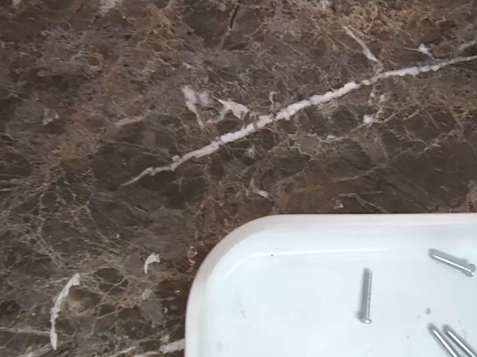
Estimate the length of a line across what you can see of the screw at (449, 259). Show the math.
Physical size ≈ 3.8 cm
Opposite edges: (429, 249), (474, 272)
Size in pixels = √((474 − 429)² + (272 − 249)²) = 51 px
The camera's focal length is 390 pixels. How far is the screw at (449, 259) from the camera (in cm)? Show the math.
Depth = focal length × physical size / size in pixels = 390 × 3.8 / 51 = 29.1 cm
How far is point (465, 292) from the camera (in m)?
0.29
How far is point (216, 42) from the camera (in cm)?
26.2
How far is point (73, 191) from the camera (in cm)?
23.5
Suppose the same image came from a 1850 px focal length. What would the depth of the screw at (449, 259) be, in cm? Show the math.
Depth = focal length × physical size / size in pixels = 1850 × 3.8 / 51 = 137.8 cm
